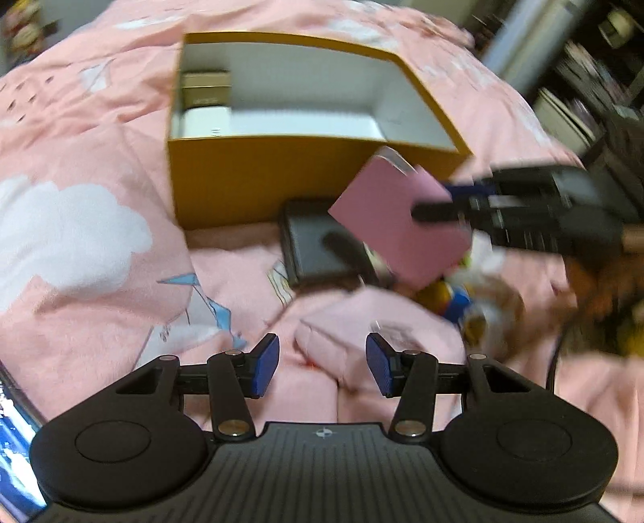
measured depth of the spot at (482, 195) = 7.7 inches
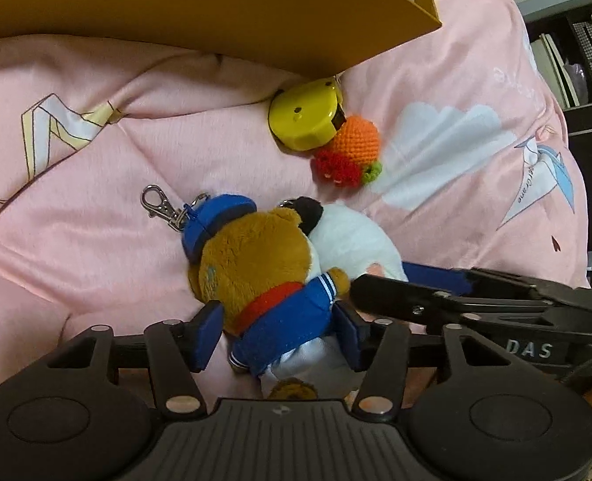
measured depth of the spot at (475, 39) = 9.4 inches
